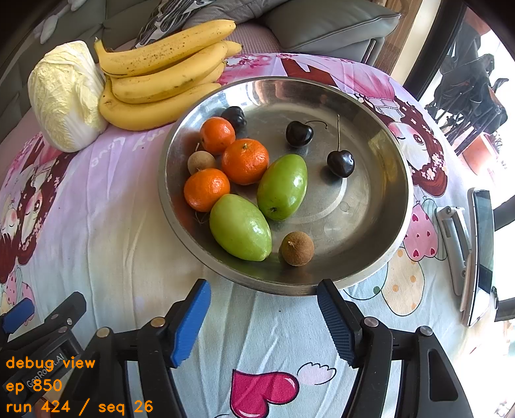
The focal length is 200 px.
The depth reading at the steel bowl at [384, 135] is 19.4cm.
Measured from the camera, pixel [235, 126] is 21.3cm away.
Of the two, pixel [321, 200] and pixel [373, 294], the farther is pixel [321, 200].
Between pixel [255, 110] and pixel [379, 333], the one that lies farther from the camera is pixel [255, 110].
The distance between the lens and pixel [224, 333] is 13.5cm.
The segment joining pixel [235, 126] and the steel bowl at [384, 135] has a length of 17.3cm.
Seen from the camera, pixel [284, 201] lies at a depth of 15.6cm.
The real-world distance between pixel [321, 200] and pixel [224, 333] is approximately 14.9cm.
